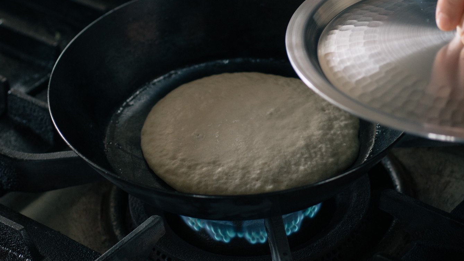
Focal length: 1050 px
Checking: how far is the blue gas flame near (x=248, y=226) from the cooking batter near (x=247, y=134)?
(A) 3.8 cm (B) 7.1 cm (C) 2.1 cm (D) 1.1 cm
B
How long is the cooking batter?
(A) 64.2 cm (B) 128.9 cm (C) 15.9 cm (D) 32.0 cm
C
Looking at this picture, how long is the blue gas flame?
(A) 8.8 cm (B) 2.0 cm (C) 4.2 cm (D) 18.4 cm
A
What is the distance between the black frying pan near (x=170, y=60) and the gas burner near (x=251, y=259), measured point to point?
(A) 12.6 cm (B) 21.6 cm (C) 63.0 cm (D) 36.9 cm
B
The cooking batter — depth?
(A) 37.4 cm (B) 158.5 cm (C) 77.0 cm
C
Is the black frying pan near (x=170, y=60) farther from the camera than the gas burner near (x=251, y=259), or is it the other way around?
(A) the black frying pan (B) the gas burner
A
